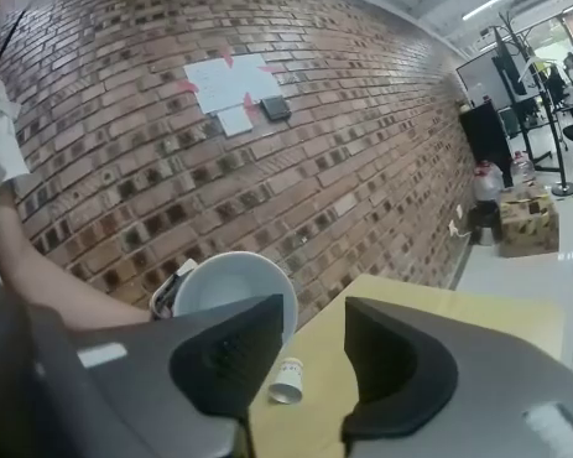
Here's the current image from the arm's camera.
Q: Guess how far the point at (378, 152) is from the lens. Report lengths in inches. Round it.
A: 30
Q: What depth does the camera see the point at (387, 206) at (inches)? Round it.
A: 30
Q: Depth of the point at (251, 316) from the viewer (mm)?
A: 90
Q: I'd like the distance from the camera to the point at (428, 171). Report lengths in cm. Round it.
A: 92
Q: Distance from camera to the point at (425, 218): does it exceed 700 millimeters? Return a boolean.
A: true
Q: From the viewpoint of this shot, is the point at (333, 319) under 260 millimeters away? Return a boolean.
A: false
